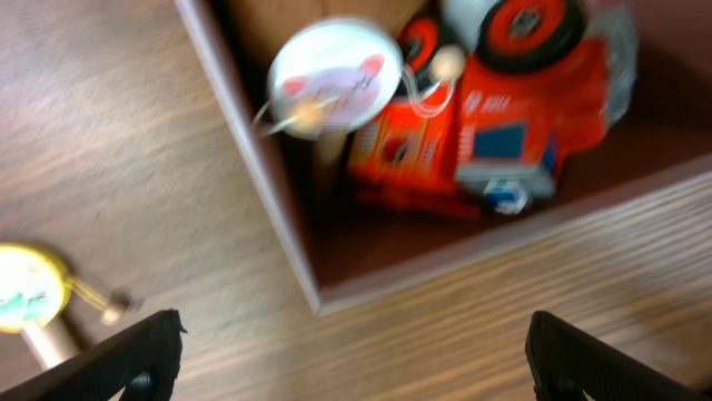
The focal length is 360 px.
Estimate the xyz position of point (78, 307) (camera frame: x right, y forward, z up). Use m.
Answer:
(-0.168, 0.216, -0.065)

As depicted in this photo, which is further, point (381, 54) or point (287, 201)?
point (287, 201)

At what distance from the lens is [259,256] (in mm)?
220

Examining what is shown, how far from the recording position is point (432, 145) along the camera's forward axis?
14.2cm

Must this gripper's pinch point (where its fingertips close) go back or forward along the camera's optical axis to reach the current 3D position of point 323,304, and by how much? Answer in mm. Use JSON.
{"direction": "forward", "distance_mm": 32}

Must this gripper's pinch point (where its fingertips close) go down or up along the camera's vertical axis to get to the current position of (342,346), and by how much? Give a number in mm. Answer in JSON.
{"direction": "down", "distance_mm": 67}

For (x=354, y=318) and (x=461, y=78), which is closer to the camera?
(x=461, y=78)

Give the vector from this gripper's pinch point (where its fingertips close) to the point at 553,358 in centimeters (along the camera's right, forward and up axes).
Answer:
(4.7, -1.2, -0.3)

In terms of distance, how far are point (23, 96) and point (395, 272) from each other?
200 mm

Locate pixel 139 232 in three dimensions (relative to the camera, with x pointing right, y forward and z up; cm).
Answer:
(-12.4, 20.6, -1.8)

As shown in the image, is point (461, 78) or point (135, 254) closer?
point (461, 78)

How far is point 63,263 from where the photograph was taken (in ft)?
0.68

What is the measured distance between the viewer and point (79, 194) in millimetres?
195

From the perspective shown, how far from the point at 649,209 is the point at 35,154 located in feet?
1.22

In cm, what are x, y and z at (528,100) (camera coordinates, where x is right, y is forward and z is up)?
(5.6, 11.7, 3.3)

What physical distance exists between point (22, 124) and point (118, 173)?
4.8 centimetres

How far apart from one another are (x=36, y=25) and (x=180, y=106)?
7.0 centimetres

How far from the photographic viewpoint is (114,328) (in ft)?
0.73

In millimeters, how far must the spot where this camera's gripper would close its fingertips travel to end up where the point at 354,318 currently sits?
154

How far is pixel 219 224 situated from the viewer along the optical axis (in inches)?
8.27

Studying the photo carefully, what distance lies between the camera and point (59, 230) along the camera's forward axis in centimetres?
20.0

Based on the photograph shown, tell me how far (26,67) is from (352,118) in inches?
6.53

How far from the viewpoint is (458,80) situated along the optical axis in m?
0.13

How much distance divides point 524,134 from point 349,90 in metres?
0.06

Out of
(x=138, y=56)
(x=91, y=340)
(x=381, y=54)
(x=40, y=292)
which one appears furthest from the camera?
(x=91, y=340)

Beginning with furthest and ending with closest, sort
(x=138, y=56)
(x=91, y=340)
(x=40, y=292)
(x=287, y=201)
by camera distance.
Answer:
1. (x=91, y=340)
2. (x=40, y=292)
3. (x=138, y=56)
4. (x=287, y=201)

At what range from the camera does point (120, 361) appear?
0.07 m
